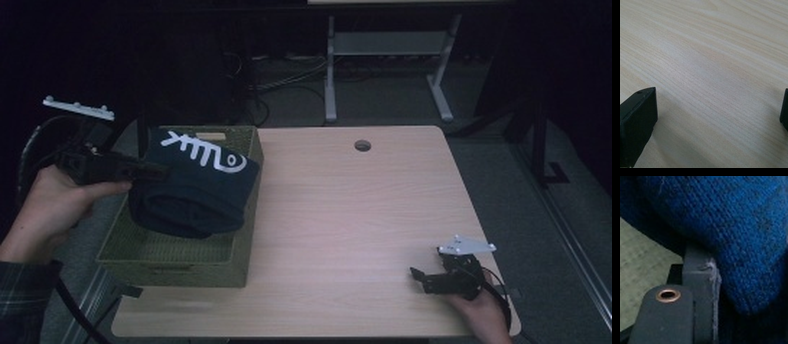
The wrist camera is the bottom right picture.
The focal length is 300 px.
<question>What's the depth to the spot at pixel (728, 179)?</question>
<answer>~85 millimeters</answer>
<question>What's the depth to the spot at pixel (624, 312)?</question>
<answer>~365 millimeters</answer>
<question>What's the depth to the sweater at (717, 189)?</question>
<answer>~83 millimeters</answer>
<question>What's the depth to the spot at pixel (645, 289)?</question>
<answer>~379 millimeters</answer>
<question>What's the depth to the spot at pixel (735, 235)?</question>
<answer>~83 millimeters</answer>
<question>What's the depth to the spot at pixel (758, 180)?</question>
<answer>~92 millimeters</answer>
